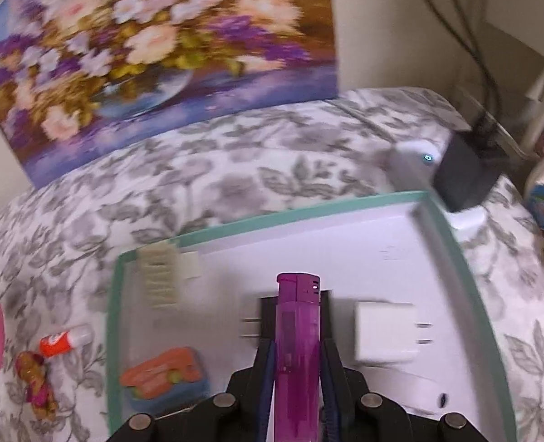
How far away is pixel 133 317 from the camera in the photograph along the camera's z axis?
22.3 centimetres

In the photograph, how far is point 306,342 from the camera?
0.109 m

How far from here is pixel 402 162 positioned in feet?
0.850

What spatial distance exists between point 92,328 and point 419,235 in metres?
0.332

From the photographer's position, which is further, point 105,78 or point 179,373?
point 105,78

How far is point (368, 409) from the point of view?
6.1 centimetres

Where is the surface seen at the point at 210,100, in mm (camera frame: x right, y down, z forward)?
(-91, -180, 377)

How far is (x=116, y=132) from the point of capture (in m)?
0.389

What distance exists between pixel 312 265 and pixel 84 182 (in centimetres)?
38.6

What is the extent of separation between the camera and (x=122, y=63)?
1.031 feet

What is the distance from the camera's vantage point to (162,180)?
328 millimetres

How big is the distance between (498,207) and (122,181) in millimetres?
473

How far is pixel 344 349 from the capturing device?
180 mm

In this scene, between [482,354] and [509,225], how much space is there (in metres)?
0.159

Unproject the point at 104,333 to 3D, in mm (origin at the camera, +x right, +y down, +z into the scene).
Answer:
(-167, 100, 220)

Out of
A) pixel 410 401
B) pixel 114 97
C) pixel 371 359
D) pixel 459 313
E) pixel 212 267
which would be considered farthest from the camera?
pixel 114 97

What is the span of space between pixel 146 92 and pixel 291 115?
0.216 m

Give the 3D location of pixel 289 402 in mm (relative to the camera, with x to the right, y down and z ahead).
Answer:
(6, 75, 98)

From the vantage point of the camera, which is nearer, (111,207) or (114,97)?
(111,207)

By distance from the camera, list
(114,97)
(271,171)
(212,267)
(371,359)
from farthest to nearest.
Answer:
1. (114,97)
2. (271,171)
3. (212,267)
4. (371,359)

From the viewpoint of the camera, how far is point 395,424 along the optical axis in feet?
0.172

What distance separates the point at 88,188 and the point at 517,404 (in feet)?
1.896

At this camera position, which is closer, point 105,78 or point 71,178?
point 105,78
